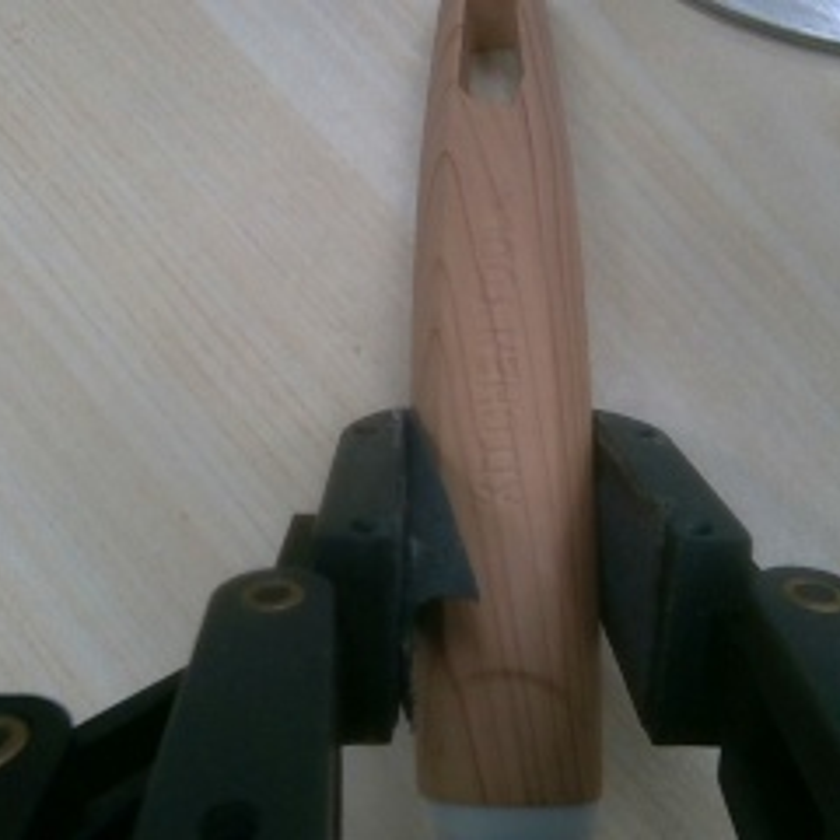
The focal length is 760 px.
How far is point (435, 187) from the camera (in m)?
0.09
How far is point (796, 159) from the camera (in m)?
0.12
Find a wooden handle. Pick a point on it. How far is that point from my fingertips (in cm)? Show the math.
Where the fingertips would meet: at (485, 463), depth ~ 11.2 cm
Wooden handle: at (502, 393), depth ~ 8.5 cm
Ahead = object depth - fingertip depth = 8.5 - 11.2 = -2.7 cm
Right of the fingertips ~ 0.0 cm
Down from the fingertips ~ -0.9 cm
Total distance = sqrt(ahead**2 + right**2 + down**2) = sqrt((-2.7)**2 + 0.0**2 + (-0.9)**2) = 2.8 cm
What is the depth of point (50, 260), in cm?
12.5
